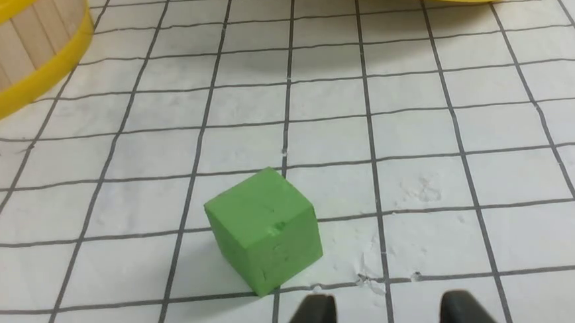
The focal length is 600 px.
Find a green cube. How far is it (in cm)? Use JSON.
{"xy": [261, 215], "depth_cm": 24.6}
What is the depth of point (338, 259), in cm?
27.3
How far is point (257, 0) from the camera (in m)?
0.462
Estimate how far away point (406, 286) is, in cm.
26.0
